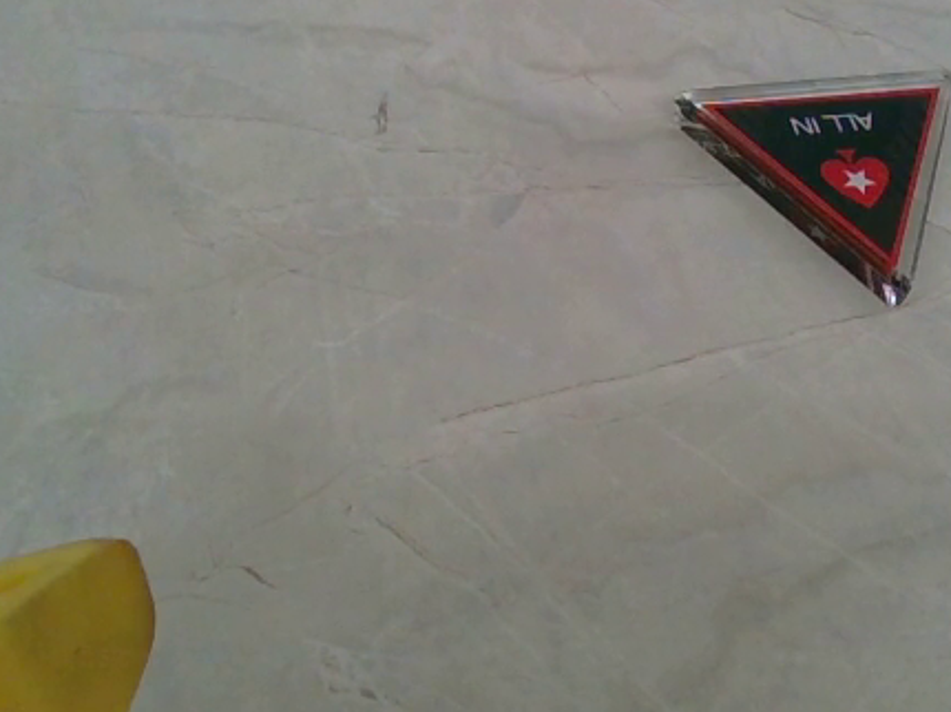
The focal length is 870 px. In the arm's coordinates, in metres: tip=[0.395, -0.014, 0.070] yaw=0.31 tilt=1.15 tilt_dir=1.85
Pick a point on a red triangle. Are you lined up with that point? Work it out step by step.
Red triangle: at (834, 169)
Going straight down, the gripper lands at: (569, 706)
Error right in the image ≈ 0.058 m
Error up in the image ≈ 0.106 m
Image right, in the arm's axes = (cos(yaw), sin(yaw)) = (cos(0.31), sin(0.31)) = (0.952, 0.305)
Image up, in the arm's axes = (-sin(yaw), cos(yaw)) = (-0.305, 0.952)
Move = error right × image right + error up × image up = 0.058 × (0.952, 0.305) + 0.106 × (-0.305, 0.952) = (0.023, 0.119) m
Goal = tip + move = (0.395, -0.014) + (0.023, 0.119) = (0.418, 0.105) m
Length of the move = √(0.023² + 0.119²) = 0.121 m
Lined up (within 0.02 m)? 0.121 ≥ 0.02, so no
